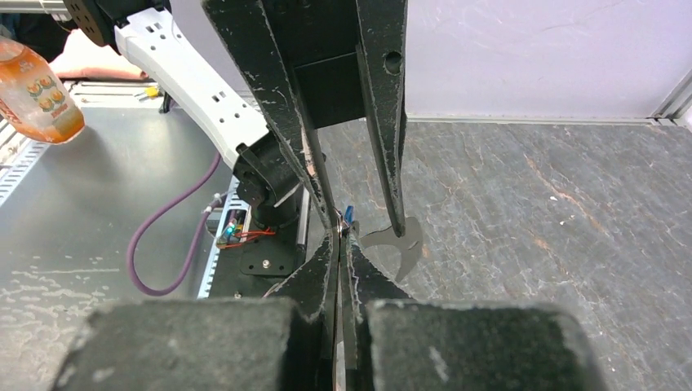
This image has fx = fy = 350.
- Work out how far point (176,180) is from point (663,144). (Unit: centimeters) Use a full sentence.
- The segment joining point (176,180) and point (663,144) has a length of 85.0 cm.
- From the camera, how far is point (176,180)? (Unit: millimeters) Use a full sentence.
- The camera sees point (176,180) at a depth of 565 mm.
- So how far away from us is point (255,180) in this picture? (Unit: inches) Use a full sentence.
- Along the camera's viewing axis, point (255,180) is 15.7 in out.
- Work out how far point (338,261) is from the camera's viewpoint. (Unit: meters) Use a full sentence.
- The distance from the camera to point (338,261) is 0.107 m.
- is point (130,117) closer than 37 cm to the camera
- No.
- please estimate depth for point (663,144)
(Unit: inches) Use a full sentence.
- The estimated depth of point (663,144) from the camera is 24.9 in.
